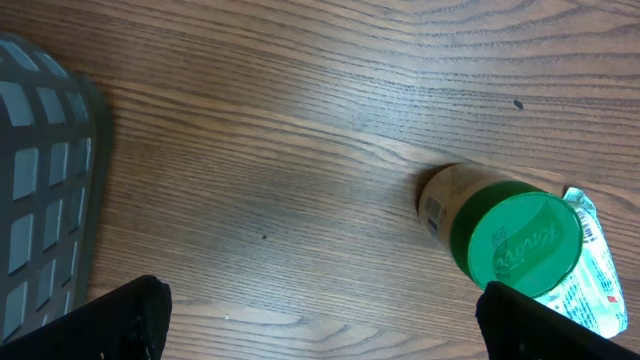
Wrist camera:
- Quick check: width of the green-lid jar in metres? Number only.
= 0.062
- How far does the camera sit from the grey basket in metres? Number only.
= 0.157
